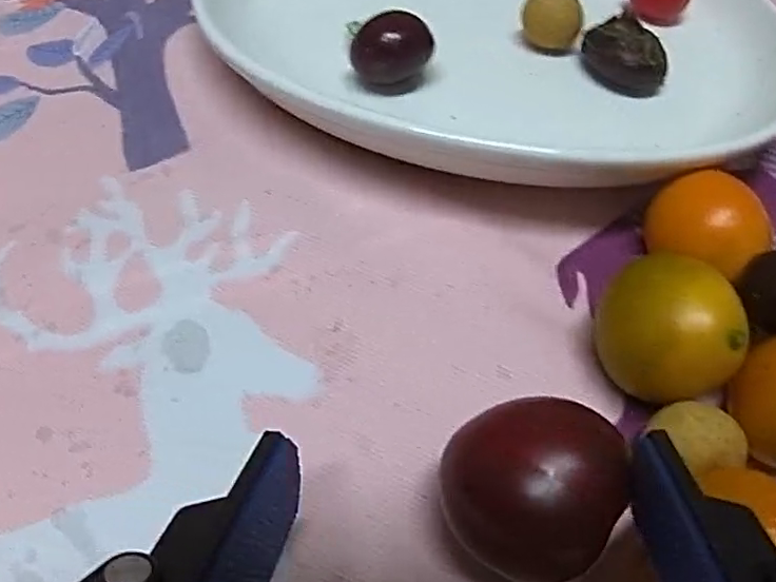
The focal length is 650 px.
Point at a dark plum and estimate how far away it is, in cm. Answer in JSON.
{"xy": [534, 502], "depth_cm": 11.4}
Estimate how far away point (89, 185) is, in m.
0.191
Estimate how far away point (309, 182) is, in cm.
19.8
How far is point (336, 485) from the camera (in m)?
0.143
